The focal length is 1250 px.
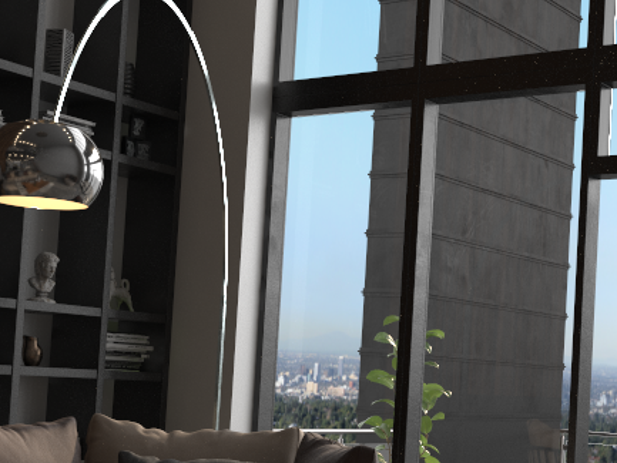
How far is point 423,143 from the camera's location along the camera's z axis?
5716mm

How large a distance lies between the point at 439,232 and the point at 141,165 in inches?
59.3

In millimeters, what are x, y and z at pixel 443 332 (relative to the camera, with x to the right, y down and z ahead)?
(614, 461, 5628)

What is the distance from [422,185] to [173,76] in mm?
1514

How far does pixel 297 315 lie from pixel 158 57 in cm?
152

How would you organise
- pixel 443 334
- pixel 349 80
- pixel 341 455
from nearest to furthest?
pixel 341 455 < pixel 443 334 < pixel 349 80

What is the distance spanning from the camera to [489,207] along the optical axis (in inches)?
219

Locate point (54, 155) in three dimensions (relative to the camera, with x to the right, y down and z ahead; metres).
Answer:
(-0.64, -0.19, 3.18)

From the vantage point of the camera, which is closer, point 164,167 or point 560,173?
point 560,173

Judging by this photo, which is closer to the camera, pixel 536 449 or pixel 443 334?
pixel 536 449

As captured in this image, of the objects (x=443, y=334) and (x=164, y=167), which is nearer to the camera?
(x=443, y=334)

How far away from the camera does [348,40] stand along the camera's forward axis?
20.2ft

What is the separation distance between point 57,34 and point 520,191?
88.8 inches

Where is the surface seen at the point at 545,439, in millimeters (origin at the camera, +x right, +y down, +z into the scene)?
(1010, 889, 5265)

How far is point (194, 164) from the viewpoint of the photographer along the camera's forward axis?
6.30 m

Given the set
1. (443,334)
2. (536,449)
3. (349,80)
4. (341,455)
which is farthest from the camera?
(349,80)

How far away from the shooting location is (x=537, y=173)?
5454 millimetres

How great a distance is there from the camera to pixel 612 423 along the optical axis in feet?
75.1

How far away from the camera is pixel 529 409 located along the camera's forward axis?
5.33 m

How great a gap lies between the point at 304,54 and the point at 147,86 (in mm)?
842

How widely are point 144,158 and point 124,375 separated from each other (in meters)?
1.09

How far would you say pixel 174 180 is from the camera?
631 cm

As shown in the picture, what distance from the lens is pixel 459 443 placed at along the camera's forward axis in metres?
5.51
